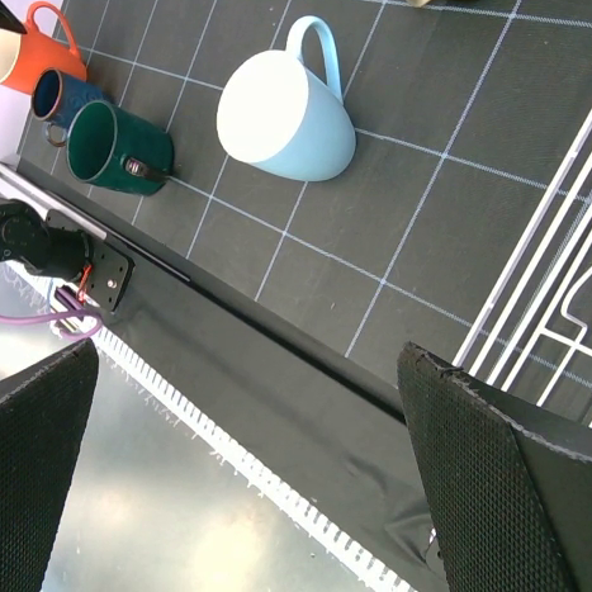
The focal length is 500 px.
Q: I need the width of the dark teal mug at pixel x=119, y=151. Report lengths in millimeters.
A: 83 mm
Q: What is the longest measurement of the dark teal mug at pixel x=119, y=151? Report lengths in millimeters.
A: 124 mm
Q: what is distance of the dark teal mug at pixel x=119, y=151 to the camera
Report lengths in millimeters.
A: 500 mm
